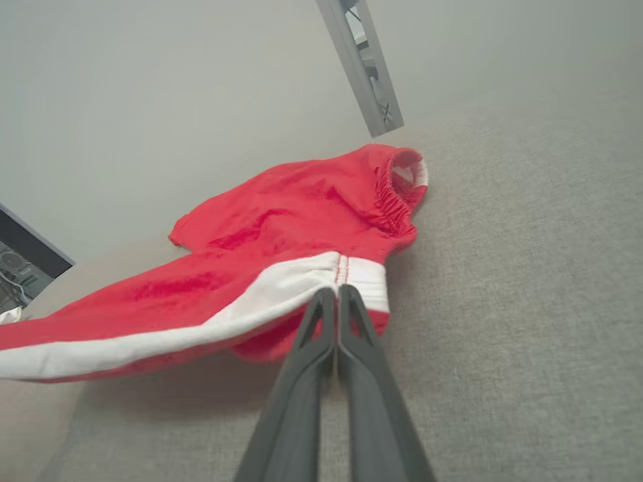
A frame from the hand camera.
Q: Depth of the shorts located at (279,233) from the viewer? Reply in plain English.
A: Relative to the camera, the shorts located at (279,233) sits at a depth of 26.6 centimeters.
Q: Quick one: depth of pixel (464,155)? Reply in plain English.
A: From the viewpoint of this photo, pixel (464,155) is 27.4 centimeters away.
Q: Would you say pixel (18,276) is behind pixel (631,326), depth-wise, from the camera's view?
A: yes
Q: Quick one: depth of pixel (602,284)? Reply in plain English.
A: From where the picture was taken, pixel (602,284) is about 14.6 centimeters away.
Q: Is pixel (348,122) or pixel (74,349) the nearer one? Reply in plain English.
A: In the comparison between pixel (348,122) and pixel (74,349), the closer to the camera is pixel (74,349).
Q: Does pixel (478,51) sit beyond the 100 centimeters mark from the camera?
A: no
